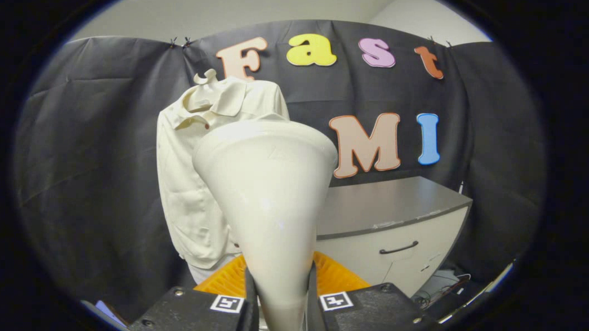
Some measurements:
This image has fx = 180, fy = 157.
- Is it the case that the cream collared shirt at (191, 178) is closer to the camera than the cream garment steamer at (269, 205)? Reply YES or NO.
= NO
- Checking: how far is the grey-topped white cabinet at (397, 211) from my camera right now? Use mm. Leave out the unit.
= 377
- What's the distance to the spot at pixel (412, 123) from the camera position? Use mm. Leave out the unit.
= 677
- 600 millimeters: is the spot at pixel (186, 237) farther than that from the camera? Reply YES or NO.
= NO
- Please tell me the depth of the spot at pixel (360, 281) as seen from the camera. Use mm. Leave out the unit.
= 76
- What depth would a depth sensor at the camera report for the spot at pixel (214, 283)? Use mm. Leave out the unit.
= 74
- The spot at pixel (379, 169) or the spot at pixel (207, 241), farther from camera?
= spot at pixel (379, 169)
